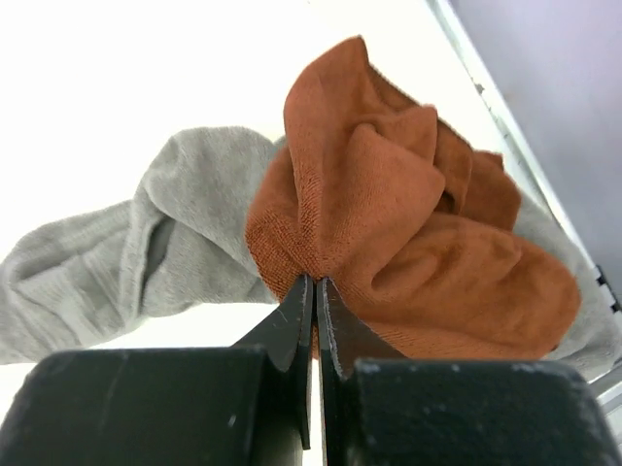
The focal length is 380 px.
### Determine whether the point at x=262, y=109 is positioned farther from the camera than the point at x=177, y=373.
yes

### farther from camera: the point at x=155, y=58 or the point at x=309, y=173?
point at x=155, y=58

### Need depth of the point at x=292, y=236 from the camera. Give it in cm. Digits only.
14.6

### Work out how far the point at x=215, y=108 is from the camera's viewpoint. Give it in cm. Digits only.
31.9

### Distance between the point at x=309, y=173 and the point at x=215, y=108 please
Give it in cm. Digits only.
20.1

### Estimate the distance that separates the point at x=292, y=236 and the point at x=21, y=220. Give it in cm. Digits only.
28.4

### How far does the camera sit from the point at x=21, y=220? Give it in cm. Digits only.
30.8

